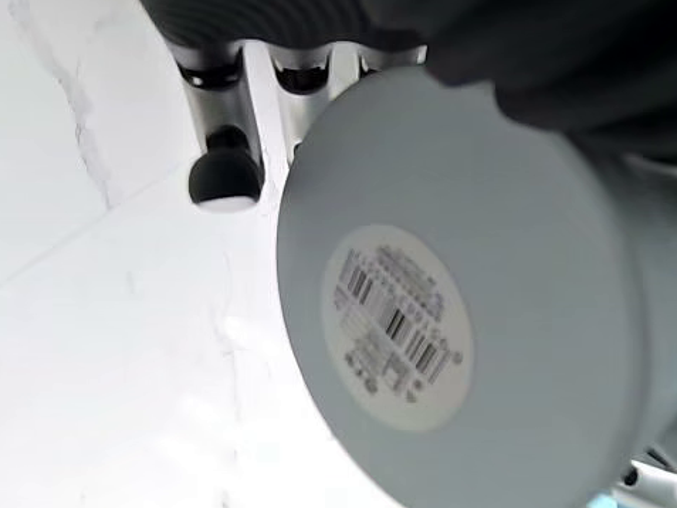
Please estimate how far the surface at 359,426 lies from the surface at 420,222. 59 millimeters
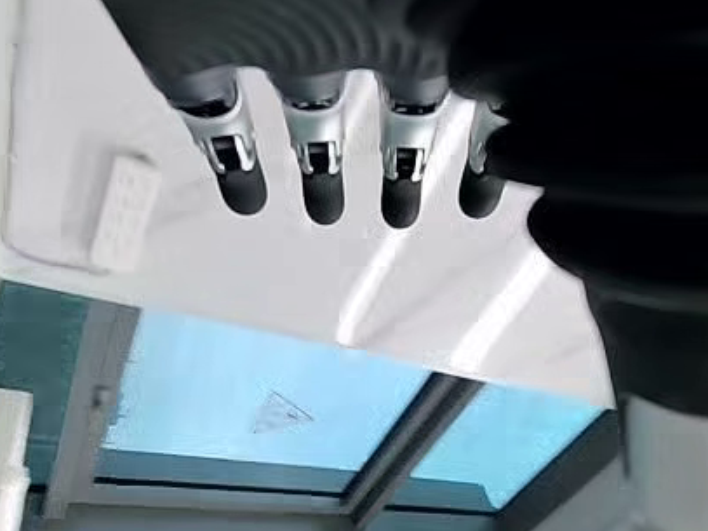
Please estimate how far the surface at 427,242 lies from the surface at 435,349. 278 millimeters
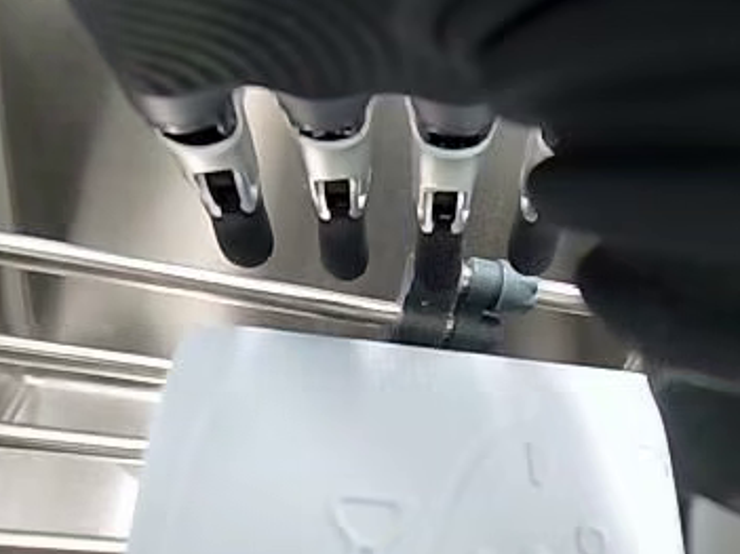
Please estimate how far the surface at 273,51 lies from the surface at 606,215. 44 millimeters
